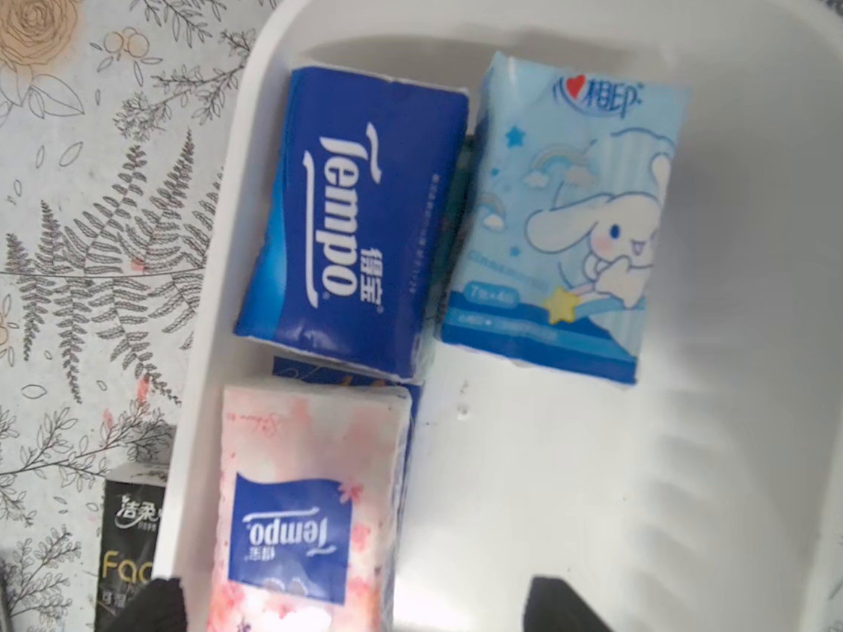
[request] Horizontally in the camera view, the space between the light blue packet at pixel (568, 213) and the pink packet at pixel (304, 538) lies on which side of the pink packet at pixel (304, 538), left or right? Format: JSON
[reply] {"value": "right"}
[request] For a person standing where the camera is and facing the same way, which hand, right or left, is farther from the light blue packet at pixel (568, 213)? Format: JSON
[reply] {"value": "left"}
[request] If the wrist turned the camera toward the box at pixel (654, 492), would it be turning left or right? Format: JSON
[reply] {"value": "right"}
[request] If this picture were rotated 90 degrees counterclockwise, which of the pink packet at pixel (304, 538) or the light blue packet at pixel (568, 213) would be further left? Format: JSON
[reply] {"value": "the light blue packet"}
